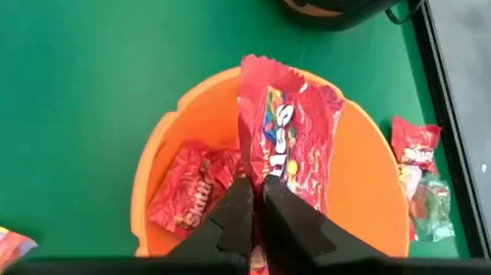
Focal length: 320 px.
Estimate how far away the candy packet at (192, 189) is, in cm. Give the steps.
Physical span ~ 8.1 cm
Endpoints: (169, 230), (215, 150)
Span in the image = sqrt((215 - 169)**2 + (230 - 150)**2) = 92 px
Depth = focal length * physical span / span in the image = 320 * 8.1 / 92 = 28.2 cm
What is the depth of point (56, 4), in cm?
28.1
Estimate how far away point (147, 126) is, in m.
0.29
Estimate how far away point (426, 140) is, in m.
0.40
